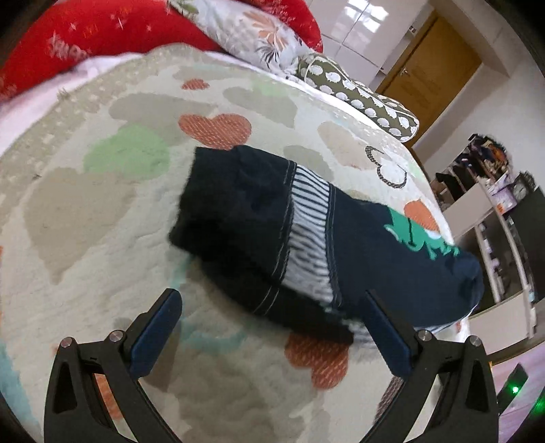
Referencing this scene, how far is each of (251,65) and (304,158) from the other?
387 mm

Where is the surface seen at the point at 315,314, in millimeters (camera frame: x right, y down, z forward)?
(30, 58, 131)

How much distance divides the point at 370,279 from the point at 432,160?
2.951 metres

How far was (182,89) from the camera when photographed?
0.825 ft

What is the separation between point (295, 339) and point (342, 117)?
0.470 meters

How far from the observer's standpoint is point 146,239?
0.131m

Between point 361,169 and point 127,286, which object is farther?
point 361,169

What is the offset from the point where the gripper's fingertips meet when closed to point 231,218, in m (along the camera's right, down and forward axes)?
(-0.025, -0.041, 0.002)

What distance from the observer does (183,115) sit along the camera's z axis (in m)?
0.219

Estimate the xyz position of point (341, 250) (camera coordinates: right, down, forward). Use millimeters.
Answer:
(60, 18, 170)

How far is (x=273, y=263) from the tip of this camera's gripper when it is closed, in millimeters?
13

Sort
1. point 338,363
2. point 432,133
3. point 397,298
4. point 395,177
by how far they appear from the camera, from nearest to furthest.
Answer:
point 338,363 → point 397,298 → point 395,177 → point 432,133

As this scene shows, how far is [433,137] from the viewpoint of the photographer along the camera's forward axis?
204.1cm

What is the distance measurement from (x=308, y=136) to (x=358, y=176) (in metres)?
0.096

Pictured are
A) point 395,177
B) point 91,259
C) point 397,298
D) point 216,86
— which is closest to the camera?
point 91,259

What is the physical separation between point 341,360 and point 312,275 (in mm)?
76

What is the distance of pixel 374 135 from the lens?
1.490 feet

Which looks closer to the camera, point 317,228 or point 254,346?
point 254,346

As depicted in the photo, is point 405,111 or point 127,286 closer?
point 127,286

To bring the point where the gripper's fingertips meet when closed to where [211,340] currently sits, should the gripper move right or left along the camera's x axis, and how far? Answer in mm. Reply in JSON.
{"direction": "left", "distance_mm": 37}

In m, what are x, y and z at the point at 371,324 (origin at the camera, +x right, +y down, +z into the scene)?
(0.050, 0.047, 0.088)

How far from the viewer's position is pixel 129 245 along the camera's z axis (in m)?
0.124

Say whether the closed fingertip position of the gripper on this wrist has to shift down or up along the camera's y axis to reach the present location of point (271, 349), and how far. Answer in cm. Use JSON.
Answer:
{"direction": "down", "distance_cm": 4.6}

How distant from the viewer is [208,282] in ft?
0.440

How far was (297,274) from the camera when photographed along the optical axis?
13.7 centimetres

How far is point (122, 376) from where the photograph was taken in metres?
0.041

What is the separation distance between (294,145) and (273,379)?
259 mm
